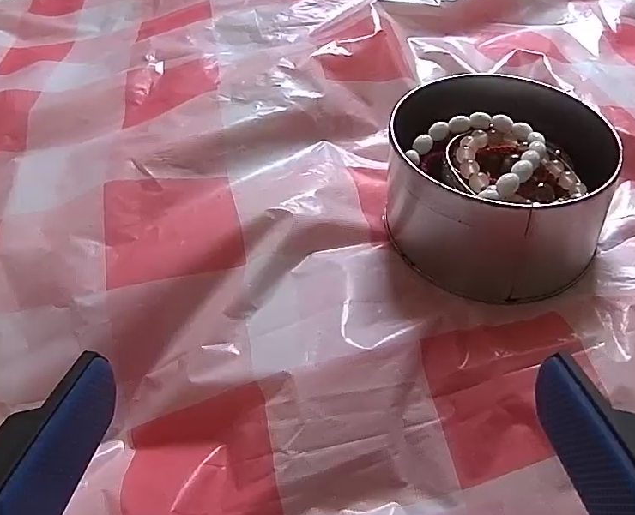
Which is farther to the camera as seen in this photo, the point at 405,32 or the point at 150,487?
the point at 405,32

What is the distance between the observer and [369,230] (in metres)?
0.223

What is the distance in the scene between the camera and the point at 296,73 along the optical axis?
27.0 cm

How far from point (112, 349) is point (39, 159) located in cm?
12.4

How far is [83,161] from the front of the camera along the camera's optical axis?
24.0 cm

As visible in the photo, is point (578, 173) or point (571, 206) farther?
point (578, 173)

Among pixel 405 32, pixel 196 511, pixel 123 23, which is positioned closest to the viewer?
pixel 196 511

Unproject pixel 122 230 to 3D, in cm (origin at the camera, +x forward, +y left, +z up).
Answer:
(21.0, 8.1, 1.0)

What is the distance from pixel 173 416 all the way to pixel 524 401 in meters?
0.121

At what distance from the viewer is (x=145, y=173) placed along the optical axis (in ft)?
0.747

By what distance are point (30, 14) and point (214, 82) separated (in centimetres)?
25.5

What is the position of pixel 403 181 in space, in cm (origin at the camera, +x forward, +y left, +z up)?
(19.4, -3.2, 2.8)

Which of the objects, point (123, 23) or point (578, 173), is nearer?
point (578, 173)

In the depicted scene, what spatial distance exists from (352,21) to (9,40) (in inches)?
11.14

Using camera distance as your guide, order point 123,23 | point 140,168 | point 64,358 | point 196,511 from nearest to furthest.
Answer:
point 196,511, point 64,358, point 140,168, point 123,23

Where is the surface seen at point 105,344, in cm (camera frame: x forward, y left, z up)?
(18.5, 7.9, -3.4)

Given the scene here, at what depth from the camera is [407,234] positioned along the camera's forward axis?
0.208 m

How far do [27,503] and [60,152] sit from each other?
0.222 metres

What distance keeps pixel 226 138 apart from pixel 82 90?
0.115 meters

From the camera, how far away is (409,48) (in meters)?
0.302

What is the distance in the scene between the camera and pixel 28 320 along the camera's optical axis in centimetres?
18.7

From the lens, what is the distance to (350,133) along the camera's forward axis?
266 mm

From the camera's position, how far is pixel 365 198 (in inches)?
9.29
